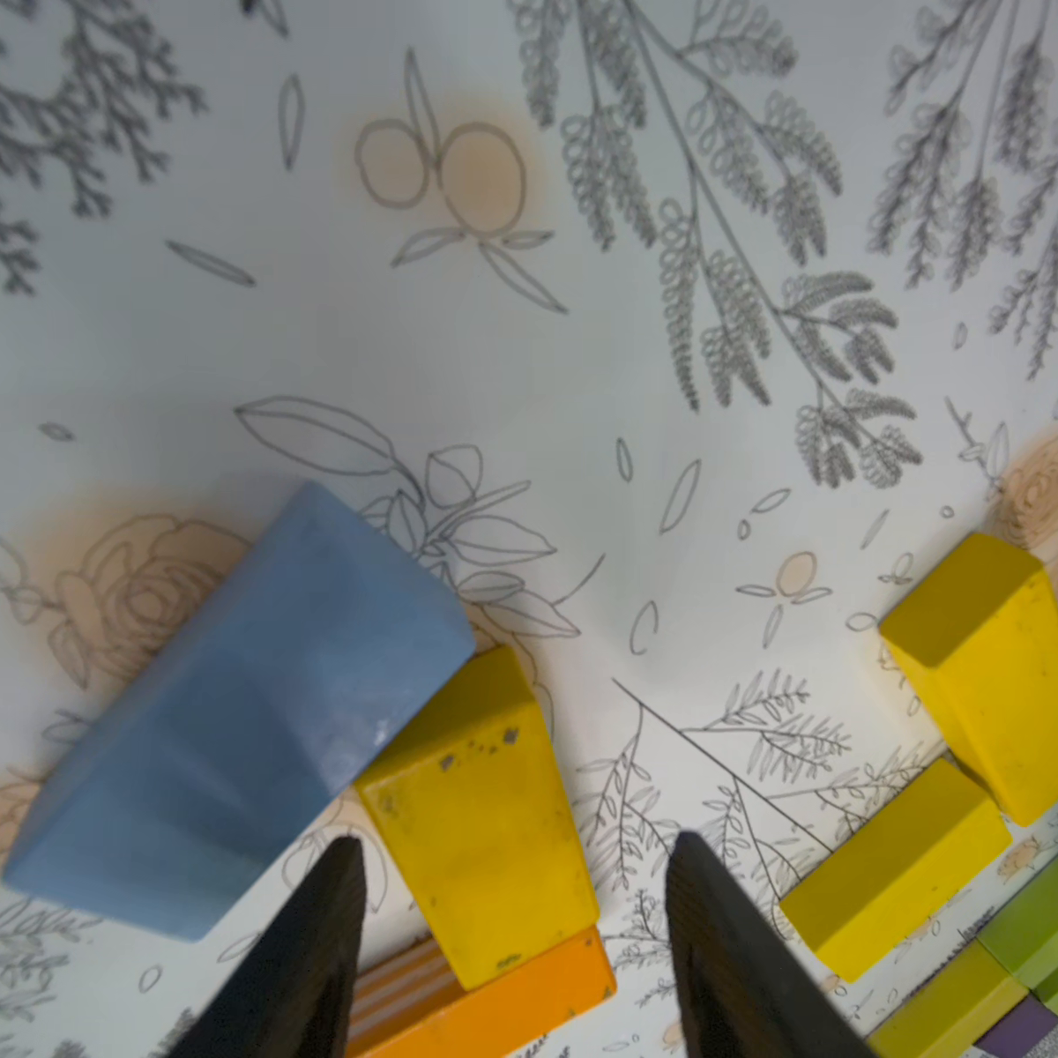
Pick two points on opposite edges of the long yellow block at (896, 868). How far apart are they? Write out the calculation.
Actual span ≈ 3.1 cm
Edge pixels: (861, 829), (935, 912)
Span in the image = √((935 - 861)² + (912 - 829)²) = 111 px
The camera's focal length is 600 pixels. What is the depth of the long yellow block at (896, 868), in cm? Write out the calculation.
Depth = focal length × actual span / span in the image = 600 × 3.1 / 111 = 16.8 cm
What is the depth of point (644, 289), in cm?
8.5
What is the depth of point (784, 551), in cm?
11.4
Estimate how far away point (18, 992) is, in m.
0.100
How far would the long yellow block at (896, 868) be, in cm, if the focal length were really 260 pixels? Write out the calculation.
Depth = focal length × actual span / span in the image = 260 × 3.1 / 111 = 7.3 cm
